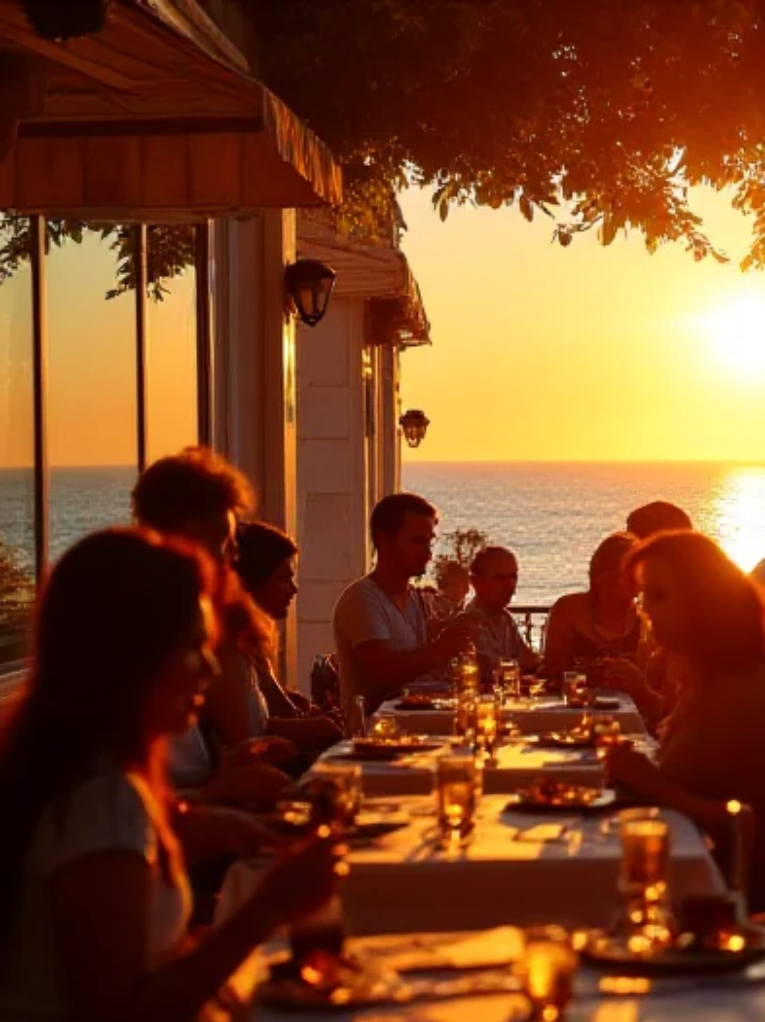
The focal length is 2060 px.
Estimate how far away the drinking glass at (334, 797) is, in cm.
460.9
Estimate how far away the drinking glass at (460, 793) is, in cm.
462.1
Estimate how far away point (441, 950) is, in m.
3.41
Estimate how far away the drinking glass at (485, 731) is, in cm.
650.4
